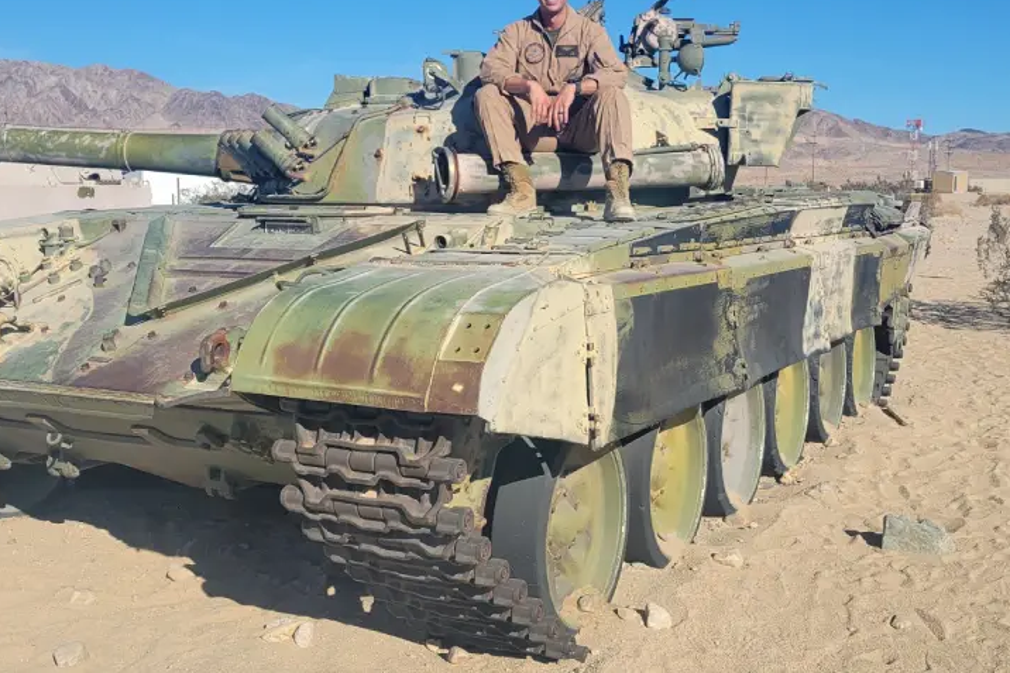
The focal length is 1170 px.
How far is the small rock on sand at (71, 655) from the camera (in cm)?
540.6
